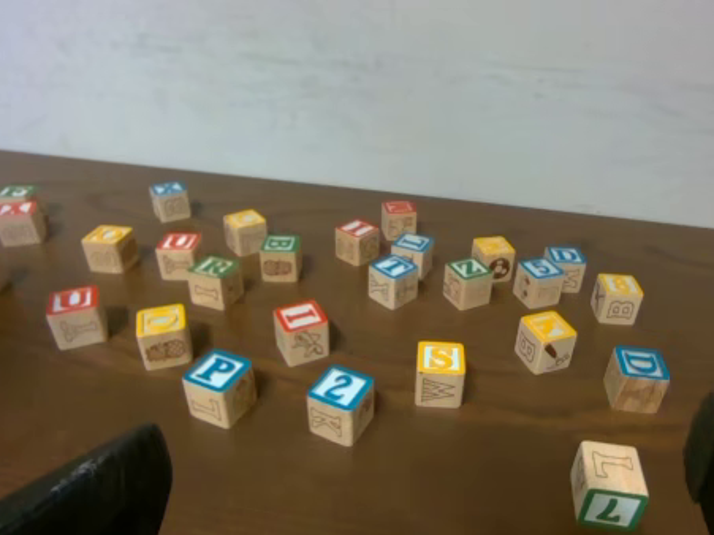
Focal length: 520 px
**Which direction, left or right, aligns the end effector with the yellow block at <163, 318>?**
left

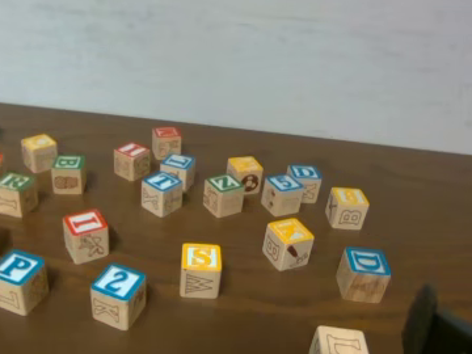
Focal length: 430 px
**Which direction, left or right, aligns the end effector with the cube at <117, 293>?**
left

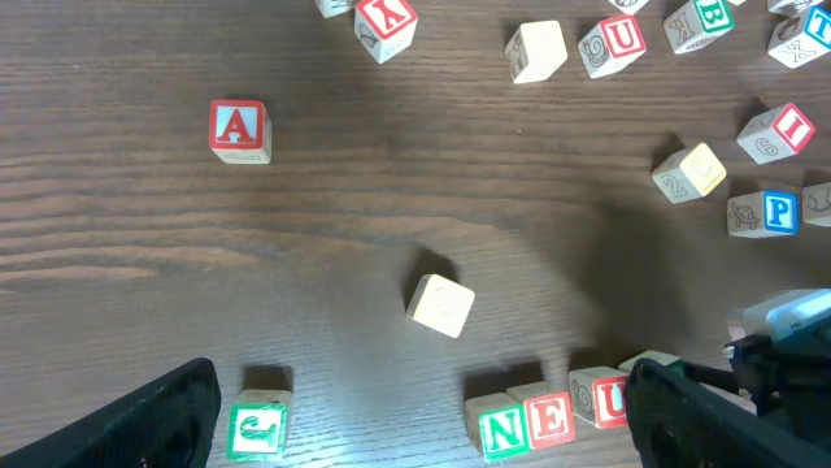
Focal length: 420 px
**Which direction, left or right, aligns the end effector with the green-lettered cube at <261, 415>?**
left

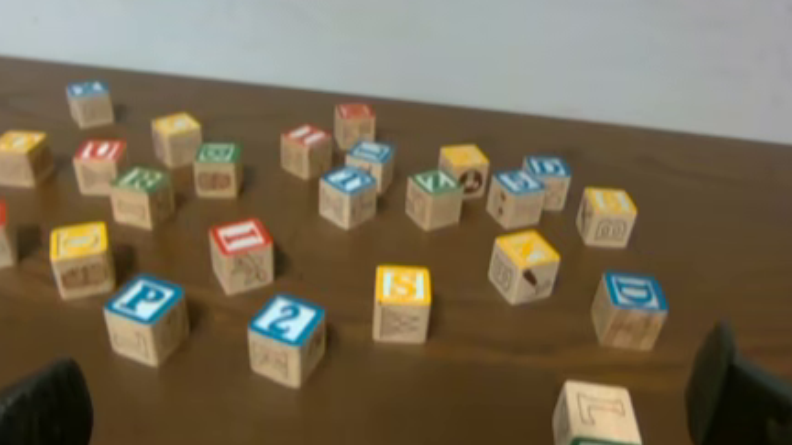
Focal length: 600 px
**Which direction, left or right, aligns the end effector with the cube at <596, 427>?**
right

